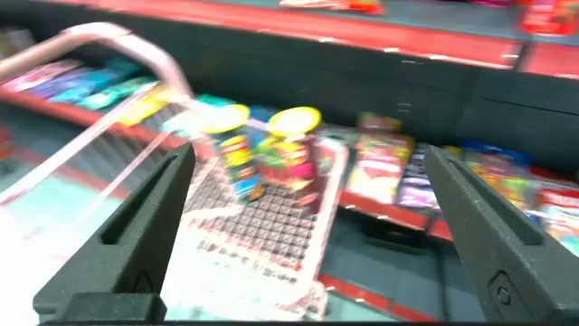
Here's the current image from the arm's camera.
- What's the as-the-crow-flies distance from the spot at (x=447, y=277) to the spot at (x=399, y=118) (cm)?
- 57.8 centimetres.
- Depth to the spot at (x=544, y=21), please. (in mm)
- 424 millimetres.
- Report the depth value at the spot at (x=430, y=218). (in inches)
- 27.8 inches.
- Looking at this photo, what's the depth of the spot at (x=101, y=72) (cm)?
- 122.7 centimetres.
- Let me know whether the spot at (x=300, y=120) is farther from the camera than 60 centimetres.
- No.
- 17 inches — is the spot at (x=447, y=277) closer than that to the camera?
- No.
